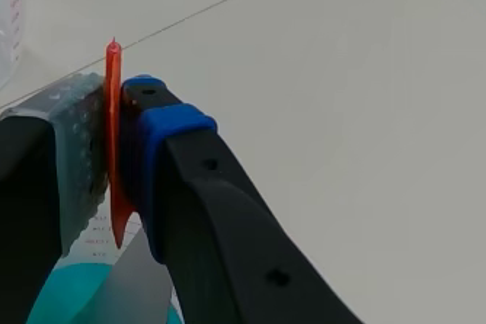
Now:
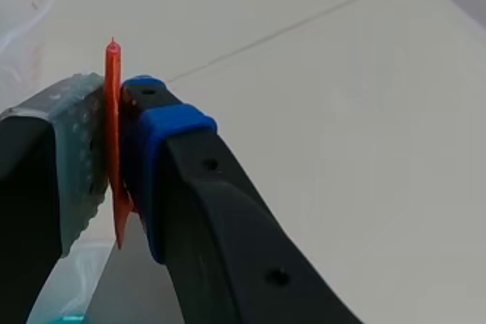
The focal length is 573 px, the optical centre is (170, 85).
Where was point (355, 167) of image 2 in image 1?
[357, 107]
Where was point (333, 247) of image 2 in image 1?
[338, 188]
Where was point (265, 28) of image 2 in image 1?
out of view
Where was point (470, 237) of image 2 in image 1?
[479, 171]
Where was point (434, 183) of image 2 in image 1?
[439, 119]
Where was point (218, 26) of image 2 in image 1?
out of view
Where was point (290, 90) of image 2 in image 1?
[286, 34]
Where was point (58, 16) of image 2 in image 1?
out of view
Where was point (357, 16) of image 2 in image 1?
out of view
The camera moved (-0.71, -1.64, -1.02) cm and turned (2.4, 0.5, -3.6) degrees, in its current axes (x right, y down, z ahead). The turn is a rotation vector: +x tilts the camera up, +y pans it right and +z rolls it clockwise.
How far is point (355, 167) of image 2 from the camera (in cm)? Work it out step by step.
Match in image 1: (357, 107)
Lens distortion: small
With the camera's turn undone = (357, 107) rotated by (-2.4, -0.5, 3.6) degrees = (350, 143)
Parallax in y = 143 - 167 = -24 px
Pixels from centre = 143 - 85 = 58 px
Depth = (focal length * move down - pixels from centre * move ahead) / parallax = (573 * (-1.64) - 58 * (-1.02)) / (-24) = (-939.72 - (-59.16)) / (-24) = -880.56 / (-24) = 36.7 cm
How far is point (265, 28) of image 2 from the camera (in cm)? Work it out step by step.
Match in image 1: out of view, so can't triangulate
Estimated depth: about 42.0 cm
